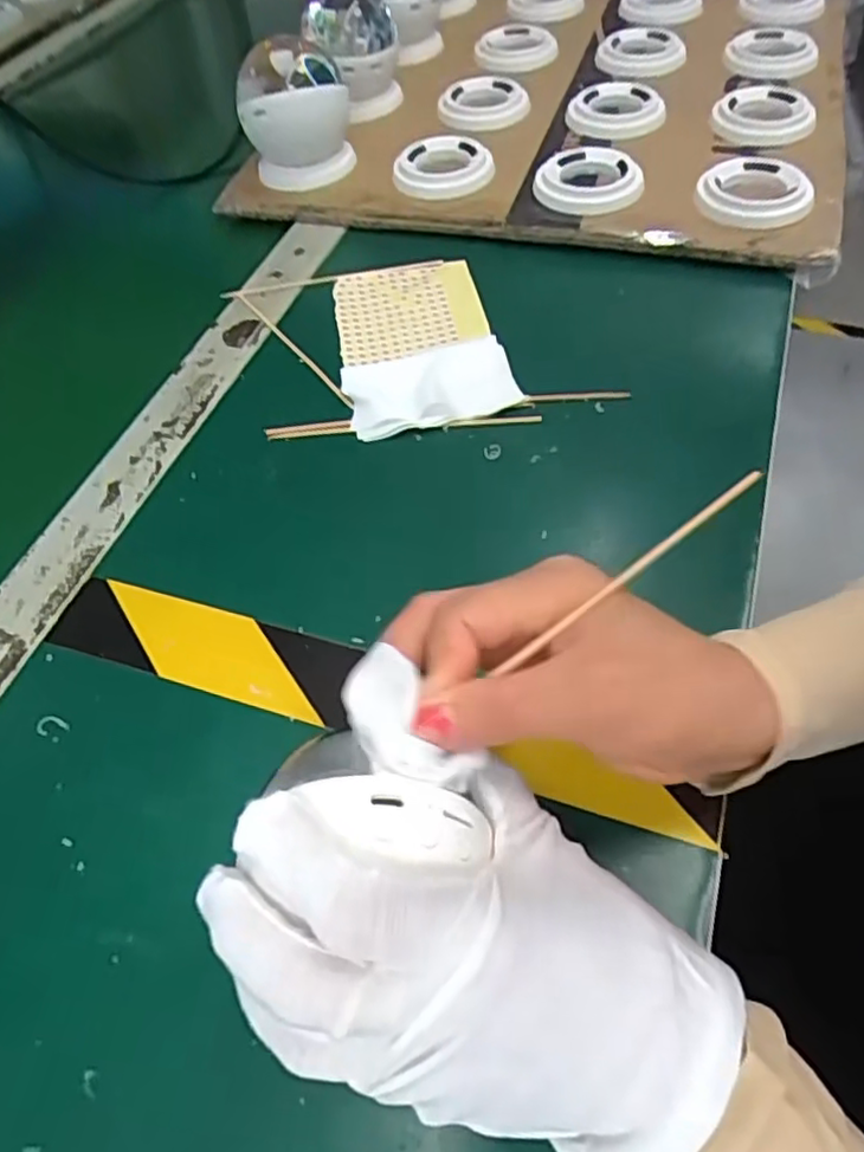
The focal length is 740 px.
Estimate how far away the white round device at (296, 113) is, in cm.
54.2
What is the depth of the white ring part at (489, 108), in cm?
59.6
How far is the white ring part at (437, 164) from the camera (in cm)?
53.5
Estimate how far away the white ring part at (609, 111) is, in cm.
56.6
